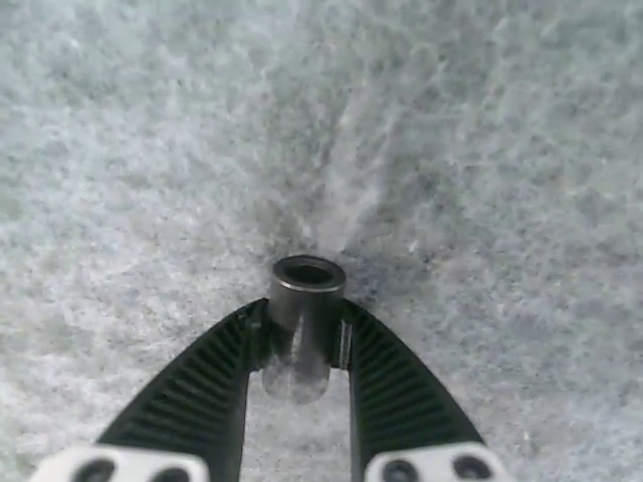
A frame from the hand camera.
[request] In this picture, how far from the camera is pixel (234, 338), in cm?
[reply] Around 11.0cm.
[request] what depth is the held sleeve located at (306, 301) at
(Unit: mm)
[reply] Around 105mm.
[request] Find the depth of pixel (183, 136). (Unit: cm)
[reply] Around 11.2cm.
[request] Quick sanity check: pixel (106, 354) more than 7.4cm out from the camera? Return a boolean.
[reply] True
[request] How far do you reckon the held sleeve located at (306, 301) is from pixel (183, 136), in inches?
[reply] Around 2.0in.
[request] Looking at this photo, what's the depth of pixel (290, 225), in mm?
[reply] Around 121mm.
